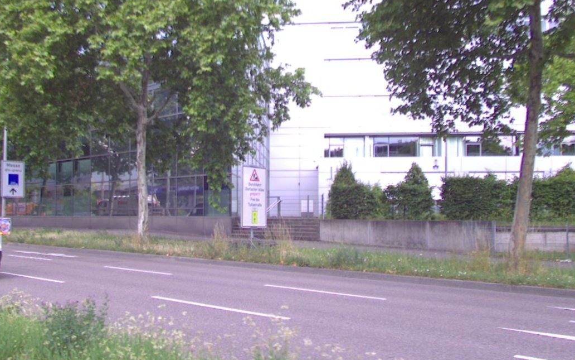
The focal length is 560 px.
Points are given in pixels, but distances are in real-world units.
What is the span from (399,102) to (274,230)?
29.0m

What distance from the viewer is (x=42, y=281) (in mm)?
10200

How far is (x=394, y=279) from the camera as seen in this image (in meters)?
13.3

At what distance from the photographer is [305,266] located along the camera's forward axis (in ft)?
49.4

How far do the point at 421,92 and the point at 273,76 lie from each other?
39629mm

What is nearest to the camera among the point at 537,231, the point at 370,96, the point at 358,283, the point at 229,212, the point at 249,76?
the point at 358,283

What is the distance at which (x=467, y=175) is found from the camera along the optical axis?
158 ft

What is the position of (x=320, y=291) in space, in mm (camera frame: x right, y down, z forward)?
(671, 2252, 11614)

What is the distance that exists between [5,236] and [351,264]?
26.9 feet

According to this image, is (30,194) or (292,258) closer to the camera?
(292,258)

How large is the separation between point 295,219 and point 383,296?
271 inches

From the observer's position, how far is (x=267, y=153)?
19.4 metres

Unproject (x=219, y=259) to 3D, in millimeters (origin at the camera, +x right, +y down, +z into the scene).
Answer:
(-2163, 2444, 17502)

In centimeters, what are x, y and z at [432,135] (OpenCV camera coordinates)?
(1423, -416, 5558)

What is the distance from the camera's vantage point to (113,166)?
49.2 m

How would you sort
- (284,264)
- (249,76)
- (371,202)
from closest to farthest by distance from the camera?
(284,264), (249,76), (371,202)

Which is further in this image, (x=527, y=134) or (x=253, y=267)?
(x=527, y=134)

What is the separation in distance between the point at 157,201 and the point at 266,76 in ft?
149

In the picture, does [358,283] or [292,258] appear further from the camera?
[292,258]

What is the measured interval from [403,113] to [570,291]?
147 ft

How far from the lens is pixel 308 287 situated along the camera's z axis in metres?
12.2

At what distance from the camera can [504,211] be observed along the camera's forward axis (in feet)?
75.6

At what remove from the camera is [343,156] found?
55.9 m
